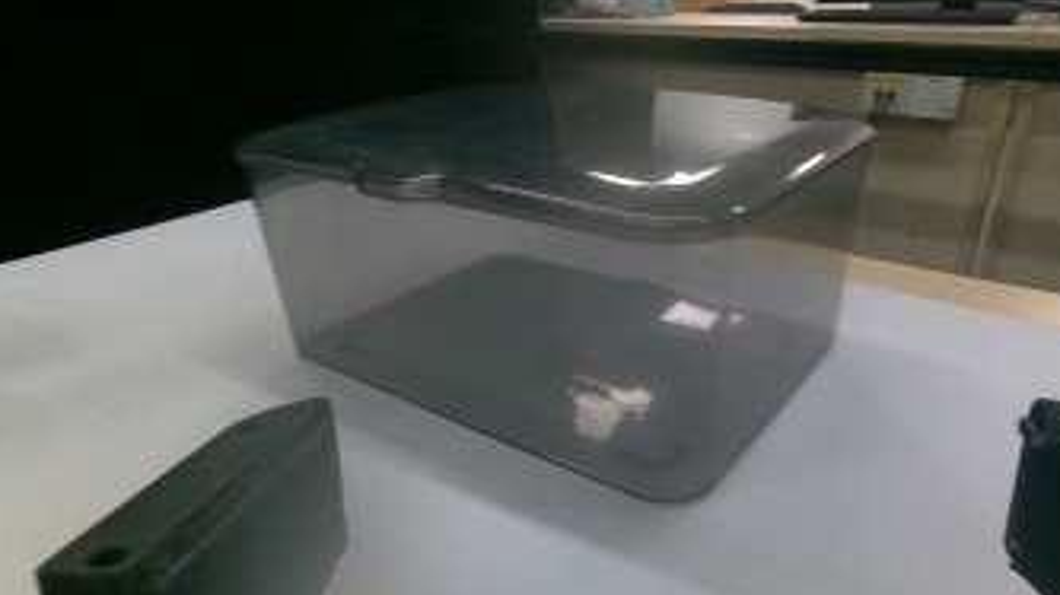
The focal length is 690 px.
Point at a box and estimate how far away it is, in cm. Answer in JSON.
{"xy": [510, 224], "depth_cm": 22.3}
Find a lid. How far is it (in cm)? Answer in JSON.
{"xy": [647, 163], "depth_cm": 22.9}
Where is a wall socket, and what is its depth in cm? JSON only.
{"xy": [908, 97], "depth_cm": 127.7}
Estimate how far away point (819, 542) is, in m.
0.223
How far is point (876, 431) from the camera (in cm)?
27.5
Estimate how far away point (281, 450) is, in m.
0.077
